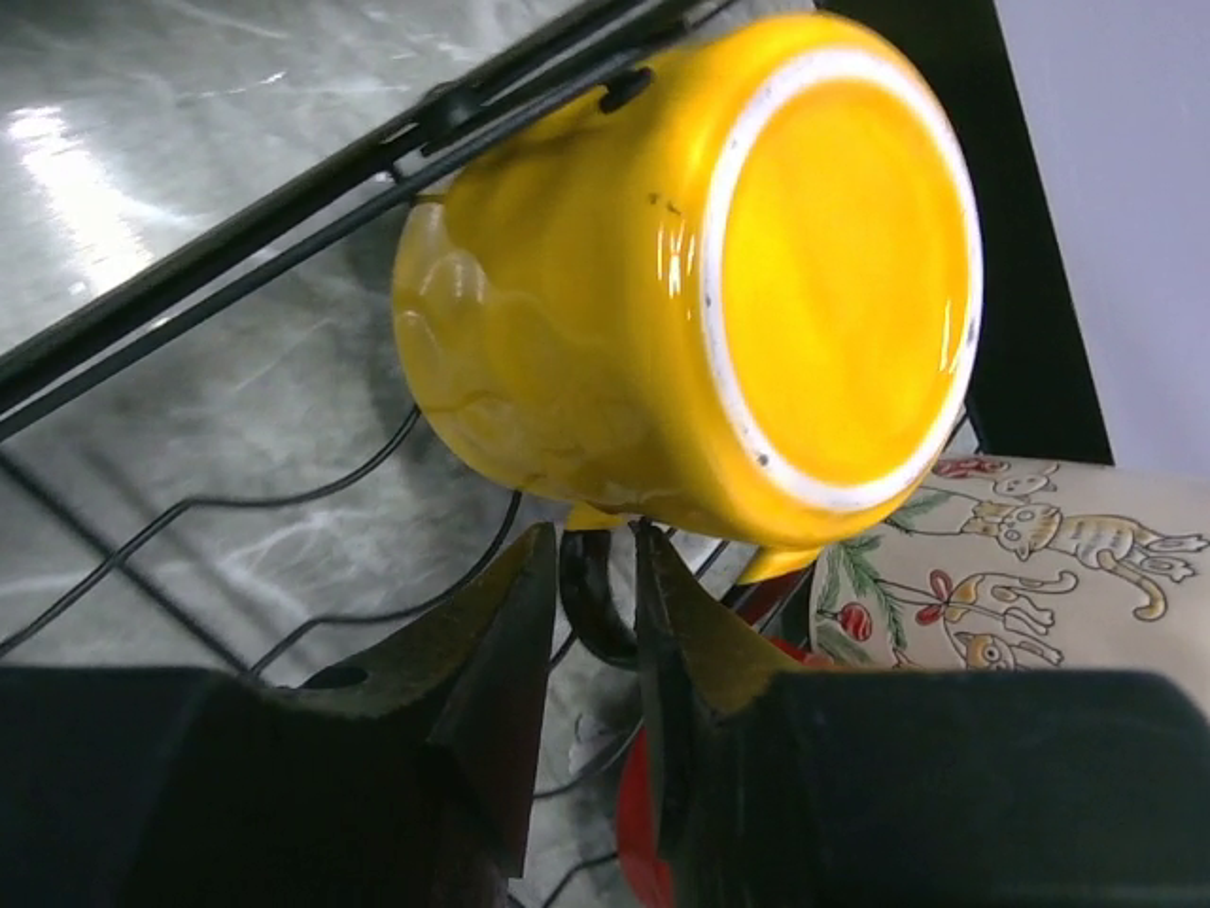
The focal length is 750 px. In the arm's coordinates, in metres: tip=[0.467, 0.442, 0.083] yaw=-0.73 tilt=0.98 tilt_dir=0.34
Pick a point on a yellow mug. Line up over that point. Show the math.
Yellow mug: pixel (687, 307)
Going straight down, the gripper lands at: (583, 540)
Gap right in the image ≈ -0.020 m (measured parallel to the ground, though from here the point appears right of the landing spot)
Gap up in the image ≈ 0.040 m
Image right, in the arm's axes = (cos(yaw), sin(yaw)) = (cos(-0.73), sin(-0.73)) = (0.745, -0.667)
Image up, in the arm's axes = (-sin(yaw), cos(yaw)) = (0.667, 0.745)
Move = gap right × image right + gap up × image up = -0.020 × (0.745, -0.667) + 0.040 × (0.667, 0.745) = (0.012, 0.043) m
Target = tip + move = (0.467, 0.442) + (0.012, 0.043) = (0.479, 0.485) m
Length of the move = √(0.012² + 0.043²) = 0.045 m
Already lined up (within 0.02 m)? 0.045 ≥ 0.02, so no
